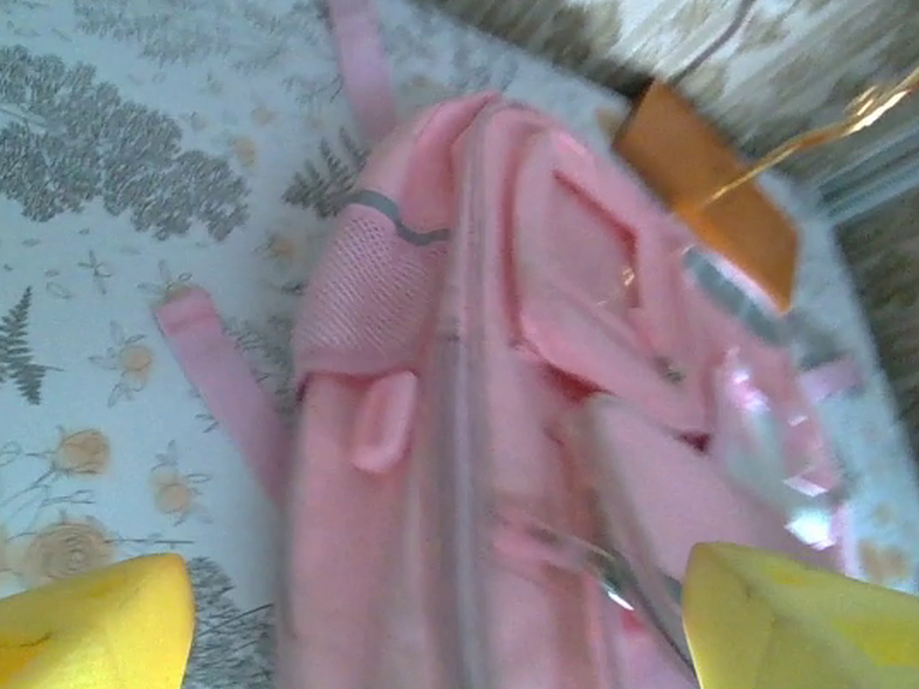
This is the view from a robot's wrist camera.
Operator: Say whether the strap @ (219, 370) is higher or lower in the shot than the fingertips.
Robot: Higher.
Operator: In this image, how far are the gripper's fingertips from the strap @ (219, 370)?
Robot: 22.8 cm.
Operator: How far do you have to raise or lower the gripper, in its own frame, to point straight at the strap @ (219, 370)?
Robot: Down: 7.2 cm.
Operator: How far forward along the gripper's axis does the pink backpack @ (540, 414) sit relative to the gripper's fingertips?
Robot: 15.5 cm.
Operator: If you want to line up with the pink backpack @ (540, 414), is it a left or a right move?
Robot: Right.
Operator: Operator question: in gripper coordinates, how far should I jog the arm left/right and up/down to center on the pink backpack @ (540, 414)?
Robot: Right: 4.3 cm and down: 7.0 cm.
